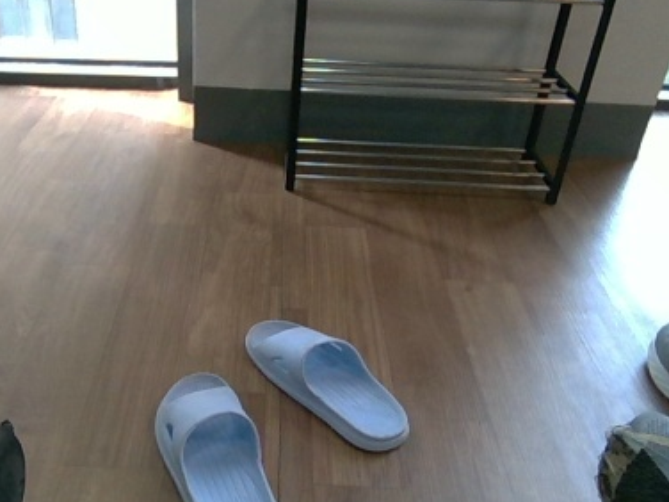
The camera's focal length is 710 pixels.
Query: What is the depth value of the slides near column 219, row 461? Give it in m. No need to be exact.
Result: 0.70 m
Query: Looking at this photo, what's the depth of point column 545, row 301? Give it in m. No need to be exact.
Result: 1.07 m
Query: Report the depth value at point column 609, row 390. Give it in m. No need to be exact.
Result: 0.91 m
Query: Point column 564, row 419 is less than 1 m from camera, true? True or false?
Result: true
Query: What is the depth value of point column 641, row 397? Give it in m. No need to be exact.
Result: 0.90 m
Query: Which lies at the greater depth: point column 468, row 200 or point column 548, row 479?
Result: point column 468, row 200
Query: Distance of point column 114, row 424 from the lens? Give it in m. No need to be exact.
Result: 0.77 m
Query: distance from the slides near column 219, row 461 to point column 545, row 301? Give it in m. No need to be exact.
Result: 0.58 m
